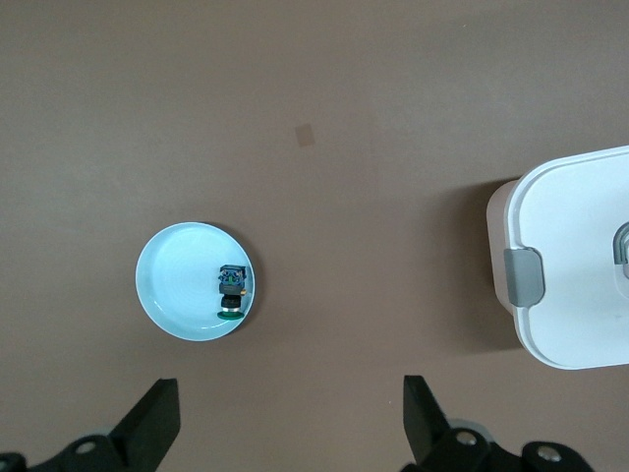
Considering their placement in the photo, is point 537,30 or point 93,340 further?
point 93,340

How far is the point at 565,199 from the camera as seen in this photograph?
393mm

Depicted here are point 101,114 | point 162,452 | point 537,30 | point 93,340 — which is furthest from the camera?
point 93,340

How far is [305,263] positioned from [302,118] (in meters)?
0.213

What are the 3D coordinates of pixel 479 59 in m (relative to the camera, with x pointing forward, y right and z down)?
(0.527, 0.225, -0.252)

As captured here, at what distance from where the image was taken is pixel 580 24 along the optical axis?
0.514m

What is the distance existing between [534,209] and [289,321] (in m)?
0.371

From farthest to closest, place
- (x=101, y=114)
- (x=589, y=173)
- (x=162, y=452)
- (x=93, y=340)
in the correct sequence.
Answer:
(x=93, y=340) → (x=101, y=114) → (x=589, y=173) → (x=162, y=452)

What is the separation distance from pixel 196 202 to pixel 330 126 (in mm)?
232

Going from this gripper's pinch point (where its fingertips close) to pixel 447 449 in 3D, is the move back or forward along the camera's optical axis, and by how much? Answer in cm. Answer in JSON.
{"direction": "back", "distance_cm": 6.5}

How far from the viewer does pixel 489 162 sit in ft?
1.789

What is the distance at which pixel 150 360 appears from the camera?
0.619 m

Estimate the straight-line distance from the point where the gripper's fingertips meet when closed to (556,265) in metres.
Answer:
0.360

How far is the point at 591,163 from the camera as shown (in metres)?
0.385

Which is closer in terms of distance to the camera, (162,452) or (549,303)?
(162,452)

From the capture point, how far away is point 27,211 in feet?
1.957

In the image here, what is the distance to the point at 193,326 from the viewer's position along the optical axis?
0.601 meters

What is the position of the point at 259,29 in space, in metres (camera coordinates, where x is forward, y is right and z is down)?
(0.539, -0.082, -0.300)

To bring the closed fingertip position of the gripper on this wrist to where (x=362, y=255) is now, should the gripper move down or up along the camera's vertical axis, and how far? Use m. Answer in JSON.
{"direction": "up", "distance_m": 0.040}

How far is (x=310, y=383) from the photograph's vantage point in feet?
1.996

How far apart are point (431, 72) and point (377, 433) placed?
558 millimetres

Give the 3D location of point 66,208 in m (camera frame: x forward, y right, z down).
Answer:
(0.592, -0.394, -0.049)

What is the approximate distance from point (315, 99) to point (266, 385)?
1.474ft

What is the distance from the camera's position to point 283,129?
55.6 centimetres

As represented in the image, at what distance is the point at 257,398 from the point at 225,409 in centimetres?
5.8

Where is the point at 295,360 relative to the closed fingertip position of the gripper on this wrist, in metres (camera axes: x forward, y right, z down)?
(0.440, -0.025, 0.128)

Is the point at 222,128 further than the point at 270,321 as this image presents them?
No
